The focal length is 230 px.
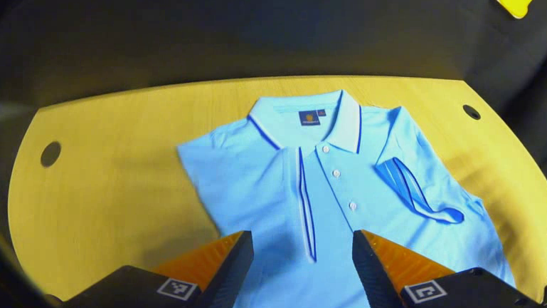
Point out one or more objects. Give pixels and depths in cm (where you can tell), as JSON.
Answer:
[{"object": "shirt", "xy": [336, 207], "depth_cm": 23.6}, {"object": "desk", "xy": [109, 193]}, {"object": "collar", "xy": [307, 118], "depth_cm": 32.7}]

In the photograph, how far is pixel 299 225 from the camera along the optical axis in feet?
0.712

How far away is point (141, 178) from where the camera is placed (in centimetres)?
24.7

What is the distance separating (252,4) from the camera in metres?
0.210

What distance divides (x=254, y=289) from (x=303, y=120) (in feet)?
0.829

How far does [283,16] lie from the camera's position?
0.234 metres

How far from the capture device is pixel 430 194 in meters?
0.235

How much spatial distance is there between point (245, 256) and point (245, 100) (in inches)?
10.82

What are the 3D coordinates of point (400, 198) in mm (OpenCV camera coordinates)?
(149, 65, 243)

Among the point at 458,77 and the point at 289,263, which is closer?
the point at 289,263

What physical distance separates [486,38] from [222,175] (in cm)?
62.4

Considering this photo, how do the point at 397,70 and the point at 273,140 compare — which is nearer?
the point at 273,140

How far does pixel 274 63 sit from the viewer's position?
0.335 metres

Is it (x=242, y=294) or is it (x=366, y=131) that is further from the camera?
(x=366, y=131)

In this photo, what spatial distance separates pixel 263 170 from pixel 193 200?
0.293ft

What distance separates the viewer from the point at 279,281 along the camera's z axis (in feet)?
0.592

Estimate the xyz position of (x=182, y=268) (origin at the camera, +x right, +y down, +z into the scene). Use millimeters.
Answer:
(-47, 63, 93)

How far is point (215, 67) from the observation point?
1.063 ft
